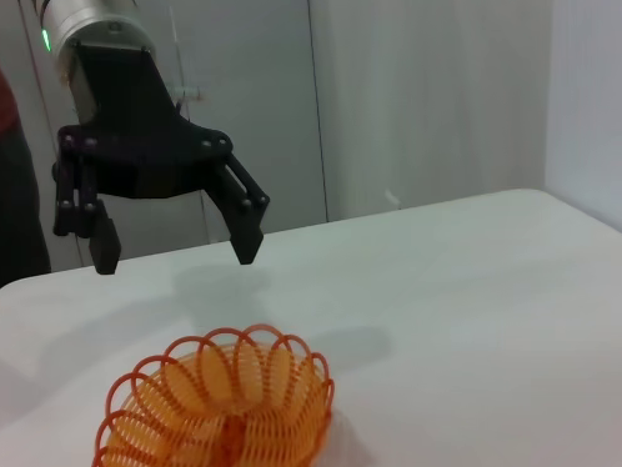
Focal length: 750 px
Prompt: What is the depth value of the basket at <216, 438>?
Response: 18.7 in

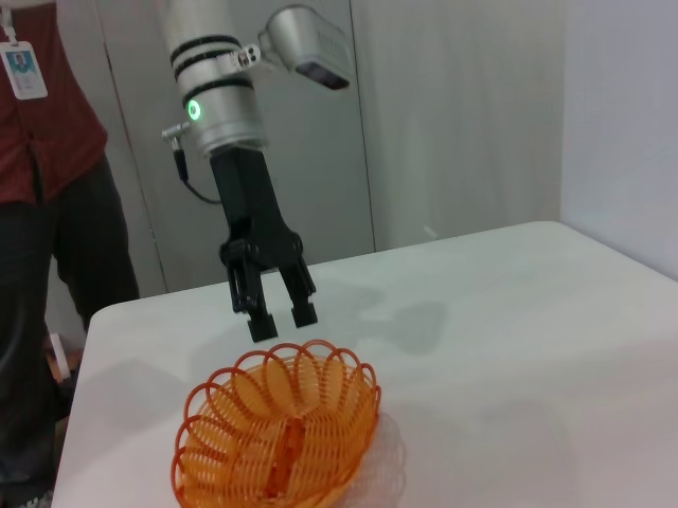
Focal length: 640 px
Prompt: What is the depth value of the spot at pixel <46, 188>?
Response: 45.2 in

